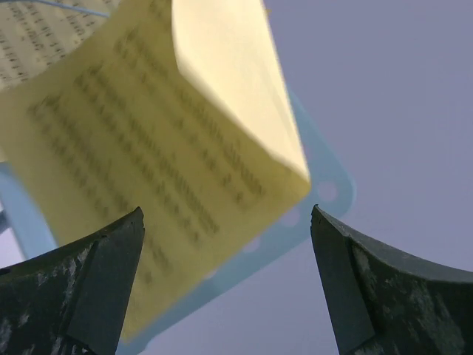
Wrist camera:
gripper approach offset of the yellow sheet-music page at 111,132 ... 2.7 in
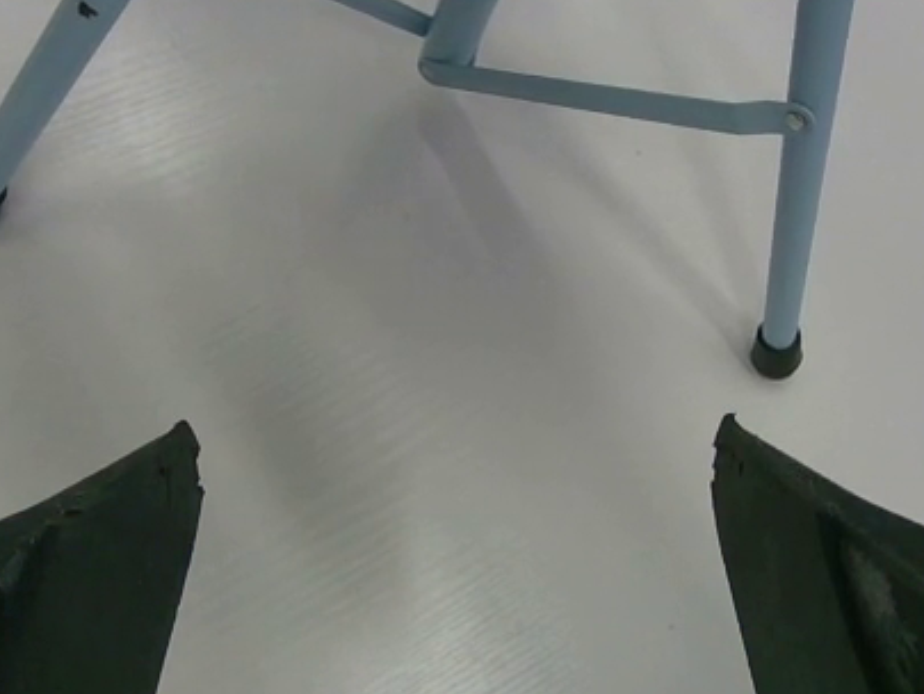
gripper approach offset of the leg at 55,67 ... 5.0 in
